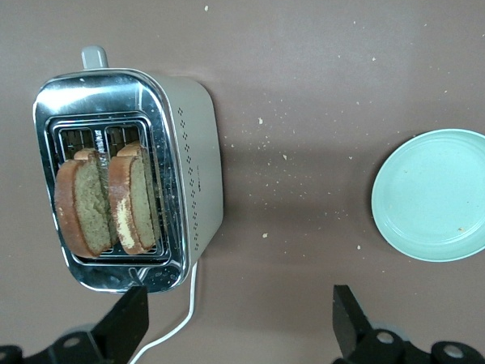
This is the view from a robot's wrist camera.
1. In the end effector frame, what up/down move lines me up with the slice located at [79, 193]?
up 3.2 cm
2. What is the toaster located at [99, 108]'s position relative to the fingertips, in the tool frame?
left 14.9 cm, then up 11.3 cm, then forward 15.2 cm
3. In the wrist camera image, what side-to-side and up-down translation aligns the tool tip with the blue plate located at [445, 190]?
right 28.0 cm, then up 1.1 cm
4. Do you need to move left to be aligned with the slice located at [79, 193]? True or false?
true
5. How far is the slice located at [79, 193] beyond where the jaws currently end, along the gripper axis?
13.0 cm
